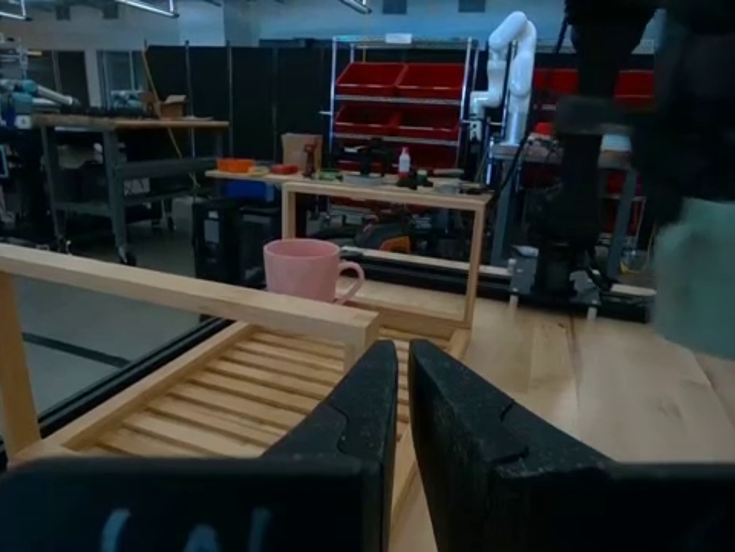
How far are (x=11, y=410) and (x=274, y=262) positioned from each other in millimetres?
294

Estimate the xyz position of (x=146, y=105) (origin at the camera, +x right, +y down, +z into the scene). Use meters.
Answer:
(-1.708, -1.318, 3.807)

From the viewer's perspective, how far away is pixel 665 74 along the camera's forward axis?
0.350m

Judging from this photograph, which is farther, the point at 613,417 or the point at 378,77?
the point at 378,77

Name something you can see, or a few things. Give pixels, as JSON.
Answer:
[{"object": "workbench", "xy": [383, 190]}]

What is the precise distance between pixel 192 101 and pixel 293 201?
3940 mm

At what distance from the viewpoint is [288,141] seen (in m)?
3.476

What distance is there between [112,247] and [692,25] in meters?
3.850

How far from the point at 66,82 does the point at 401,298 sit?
4655 millimetres

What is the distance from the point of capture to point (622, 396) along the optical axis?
1.615ft

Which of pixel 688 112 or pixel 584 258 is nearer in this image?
pixel 688 112

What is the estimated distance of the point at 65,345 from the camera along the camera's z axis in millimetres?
2172

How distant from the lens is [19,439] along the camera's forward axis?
0.318 metres

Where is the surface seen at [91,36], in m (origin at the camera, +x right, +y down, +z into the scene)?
(-2.367, -2.053, 4.209)

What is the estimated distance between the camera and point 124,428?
38.8cm

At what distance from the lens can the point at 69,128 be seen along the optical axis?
314.5 cm

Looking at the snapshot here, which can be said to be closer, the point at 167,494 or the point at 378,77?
the point at 167,494

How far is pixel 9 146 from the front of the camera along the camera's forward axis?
339.4cm
